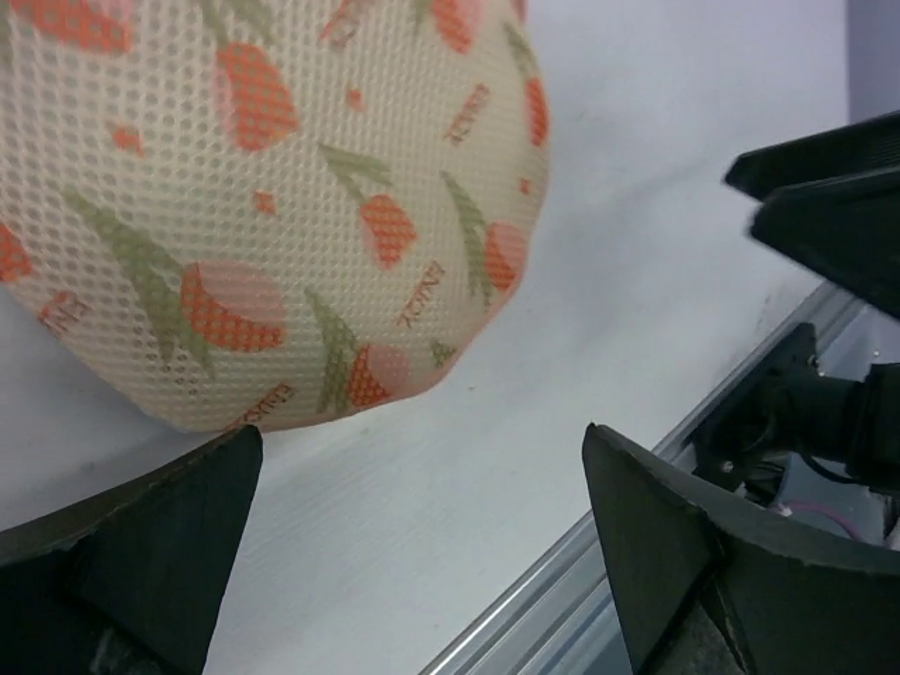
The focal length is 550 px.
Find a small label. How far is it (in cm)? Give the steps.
Pixel: (426, 287)
Opposite edges: (404, 324), (439, 266)
Size in pixels = sqrt((439 - 404)**2 + (324 - 266)**2) = 68 px
Physical size ~ 2.2 cm
Distance from the camera = focal length * physical size / size in pixels = 550 * 2.2 / 68 = 17.8 cm
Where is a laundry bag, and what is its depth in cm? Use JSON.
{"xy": [270, 203], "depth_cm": 13.3}
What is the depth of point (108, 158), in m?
0.108
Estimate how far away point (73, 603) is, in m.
0.073
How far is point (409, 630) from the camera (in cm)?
24.8
